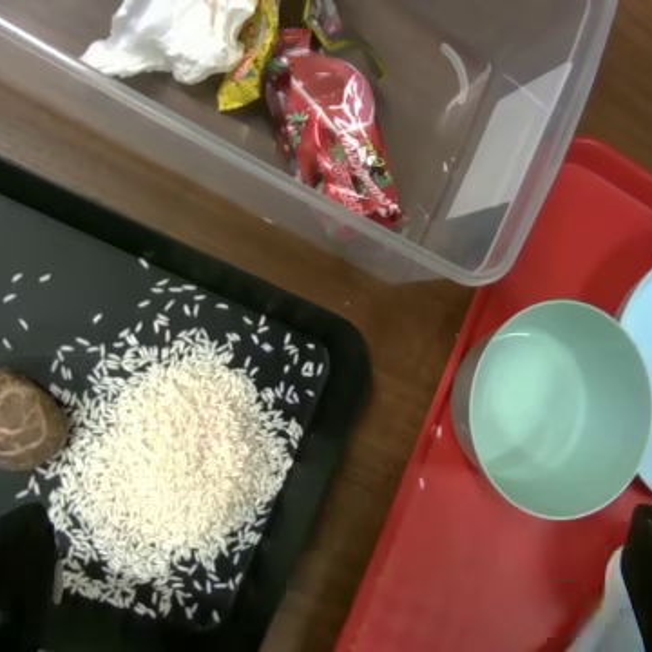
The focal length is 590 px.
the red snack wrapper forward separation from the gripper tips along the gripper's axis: 0.25m
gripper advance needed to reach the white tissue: 0.25m
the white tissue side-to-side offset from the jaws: left: 0.09m
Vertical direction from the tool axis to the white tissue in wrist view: up
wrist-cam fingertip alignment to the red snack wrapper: left: 0.01m, then up: 0.04m
